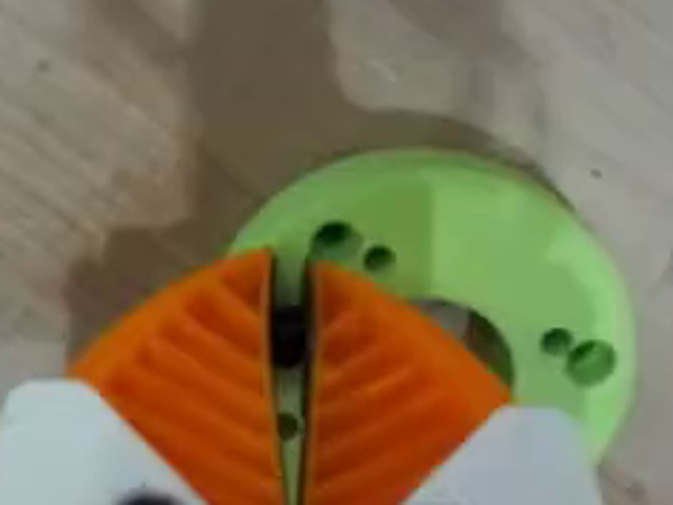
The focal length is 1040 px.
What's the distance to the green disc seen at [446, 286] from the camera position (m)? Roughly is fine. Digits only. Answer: 0.20
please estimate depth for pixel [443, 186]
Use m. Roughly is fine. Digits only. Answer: 0.20
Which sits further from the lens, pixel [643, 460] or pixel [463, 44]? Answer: pixel [643, 460]
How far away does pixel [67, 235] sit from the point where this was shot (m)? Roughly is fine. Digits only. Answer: 0.21
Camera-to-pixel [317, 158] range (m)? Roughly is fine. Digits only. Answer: 0.21
